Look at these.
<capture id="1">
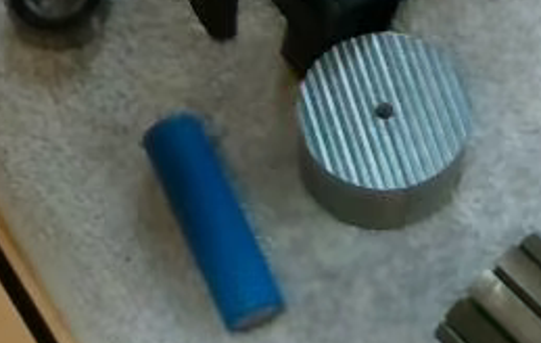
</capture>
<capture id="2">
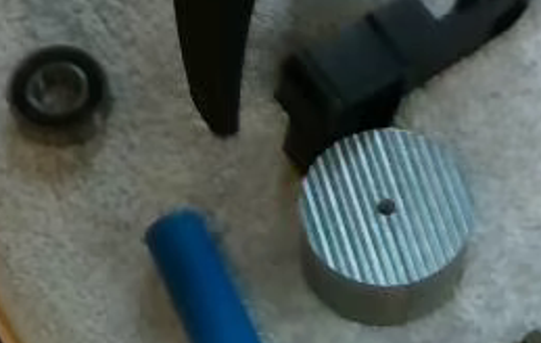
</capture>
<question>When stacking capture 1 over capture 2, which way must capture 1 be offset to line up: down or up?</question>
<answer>Down.</answer>
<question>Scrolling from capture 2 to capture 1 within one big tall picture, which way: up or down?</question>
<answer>Down.</answer>
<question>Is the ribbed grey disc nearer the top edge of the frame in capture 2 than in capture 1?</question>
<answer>No.</answer>
